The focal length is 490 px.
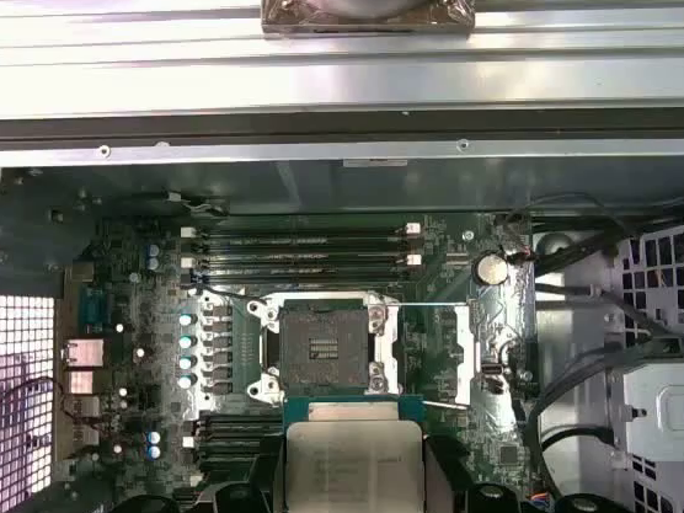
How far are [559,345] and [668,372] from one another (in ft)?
0.317

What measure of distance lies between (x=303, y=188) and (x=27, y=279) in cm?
16.1

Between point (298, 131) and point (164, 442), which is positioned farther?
point (164, 442)

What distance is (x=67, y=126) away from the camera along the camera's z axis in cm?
18.6

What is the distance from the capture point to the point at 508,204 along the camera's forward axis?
32.3 cm

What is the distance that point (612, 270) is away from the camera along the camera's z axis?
0.351 meters

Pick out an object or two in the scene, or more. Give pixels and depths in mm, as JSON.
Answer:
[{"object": "cpu cover", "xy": [473, 340], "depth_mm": 328}]

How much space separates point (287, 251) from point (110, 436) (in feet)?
0.555

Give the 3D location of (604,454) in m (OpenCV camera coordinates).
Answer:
(0.181, 0.136, 0.335)

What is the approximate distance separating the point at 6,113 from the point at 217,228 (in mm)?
153

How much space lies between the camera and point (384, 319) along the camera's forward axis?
32.5cm

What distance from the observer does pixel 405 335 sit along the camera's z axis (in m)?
0.328

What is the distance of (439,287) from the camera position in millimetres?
332

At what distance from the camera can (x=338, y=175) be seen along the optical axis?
0.816 ft

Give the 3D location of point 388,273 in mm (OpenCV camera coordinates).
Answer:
(31, 12, 330)

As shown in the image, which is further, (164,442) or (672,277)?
(164,442)

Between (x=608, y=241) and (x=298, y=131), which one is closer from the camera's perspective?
(x=298, y=131)

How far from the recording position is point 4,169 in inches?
7.39
